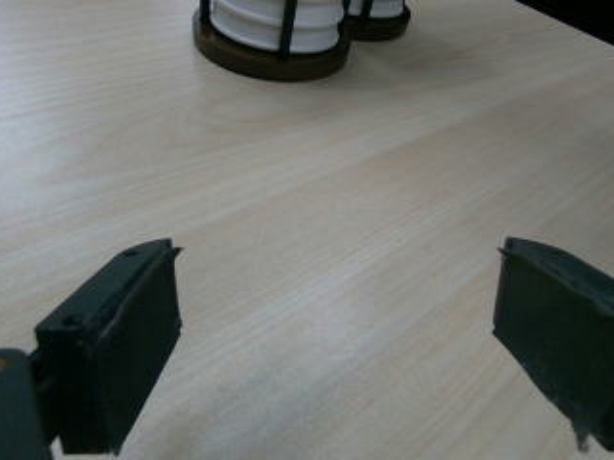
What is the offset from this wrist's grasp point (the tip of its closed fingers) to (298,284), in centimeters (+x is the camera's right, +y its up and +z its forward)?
(-1.2, -1.3, 4.2)

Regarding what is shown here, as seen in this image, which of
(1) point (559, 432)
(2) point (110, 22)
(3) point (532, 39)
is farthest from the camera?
(3) point (532, 39)

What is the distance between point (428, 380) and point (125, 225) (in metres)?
0.124

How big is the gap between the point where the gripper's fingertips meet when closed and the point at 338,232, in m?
0.064

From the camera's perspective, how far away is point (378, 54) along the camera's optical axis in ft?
1.023

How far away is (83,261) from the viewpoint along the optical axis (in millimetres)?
146

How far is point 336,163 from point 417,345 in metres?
0.101

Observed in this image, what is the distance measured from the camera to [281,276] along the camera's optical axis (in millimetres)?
156

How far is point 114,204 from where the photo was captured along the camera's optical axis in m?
0.166

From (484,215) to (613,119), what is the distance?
18.9 centimetres

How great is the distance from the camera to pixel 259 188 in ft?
0.615

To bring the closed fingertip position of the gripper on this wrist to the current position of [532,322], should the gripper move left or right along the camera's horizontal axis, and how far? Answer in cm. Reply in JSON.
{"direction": "right", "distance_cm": 3.6}

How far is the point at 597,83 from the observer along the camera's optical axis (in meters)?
0.350

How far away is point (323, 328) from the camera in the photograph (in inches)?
5.68

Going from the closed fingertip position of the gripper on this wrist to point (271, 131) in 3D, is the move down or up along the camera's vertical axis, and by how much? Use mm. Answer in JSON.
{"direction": "up", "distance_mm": 60}

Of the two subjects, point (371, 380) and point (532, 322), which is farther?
point (371, 380)

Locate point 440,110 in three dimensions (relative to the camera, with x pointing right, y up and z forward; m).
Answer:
(0.086, 0.077, 0.269)

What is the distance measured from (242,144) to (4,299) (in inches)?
4.68

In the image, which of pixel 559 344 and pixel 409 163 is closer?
pixel 559 344

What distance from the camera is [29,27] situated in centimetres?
25.0

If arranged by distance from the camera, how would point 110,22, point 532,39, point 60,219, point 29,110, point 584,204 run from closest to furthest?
point 60,219
point 29,110
point 584,204
point 110,22
point 532,39

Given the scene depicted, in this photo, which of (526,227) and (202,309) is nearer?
(202,309)

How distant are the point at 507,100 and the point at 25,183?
0.297m

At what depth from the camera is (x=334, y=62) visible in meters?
0.270

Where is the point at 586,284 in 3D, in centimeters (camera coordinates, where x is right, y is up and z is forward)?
(4.8, -1.0, 7.2)

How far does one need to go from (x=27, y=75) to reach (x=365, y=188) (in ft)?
0.609

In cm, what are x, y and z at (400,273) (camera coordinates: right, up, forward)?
(3.7, -1.7, 16.8)
